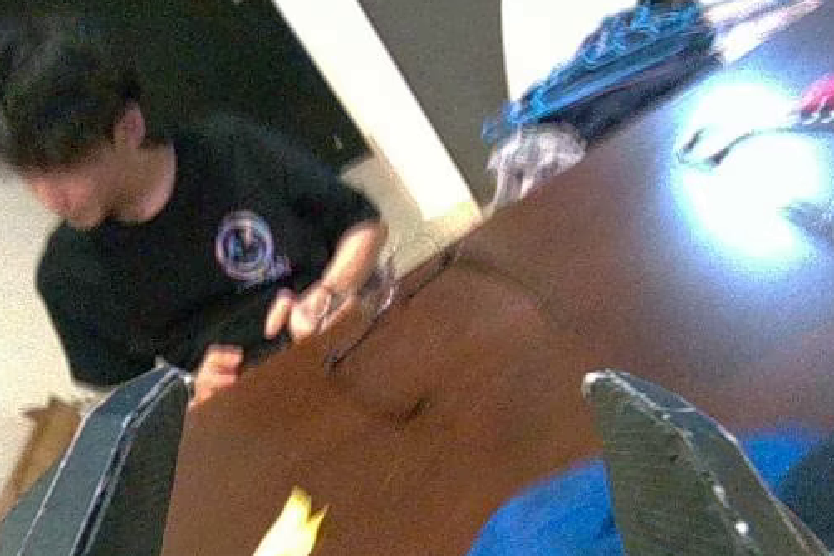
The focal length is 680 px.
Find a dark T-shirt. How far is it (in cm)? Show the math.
Pixel: (180, 282)
Edges: (68, 360), (319, 164)
Apparent size = √((319 − 68)² + (360 − 164)²) = 318 px
Physical size ≈ 43.6 cm
Depth = focal length × physical size / apparent size = 680 × 43.6 / 318 = 93.2 cm
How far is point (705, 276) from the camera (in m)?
0.350
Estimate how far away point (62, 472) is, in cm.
7.9
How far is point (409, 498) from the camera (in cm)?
36.1
